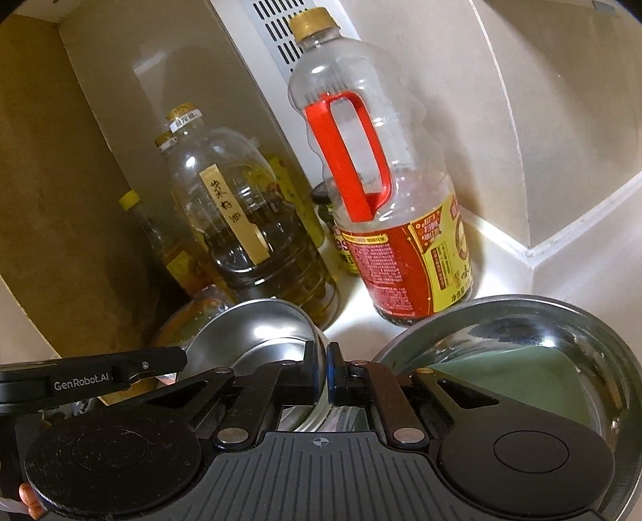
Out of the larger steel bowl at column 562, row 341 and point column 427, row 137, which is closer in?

larger steel bowl at column 562, row 341

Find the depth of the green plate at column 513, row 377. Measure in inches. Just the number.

7

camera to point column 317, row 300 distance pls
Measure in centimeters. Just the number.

33

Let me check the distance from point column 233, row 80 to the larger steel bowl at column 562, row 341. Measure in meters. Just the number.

0.56

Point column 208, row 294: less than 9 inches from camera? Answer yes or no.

no

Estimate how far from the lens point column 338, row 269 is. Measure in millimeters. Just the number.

411

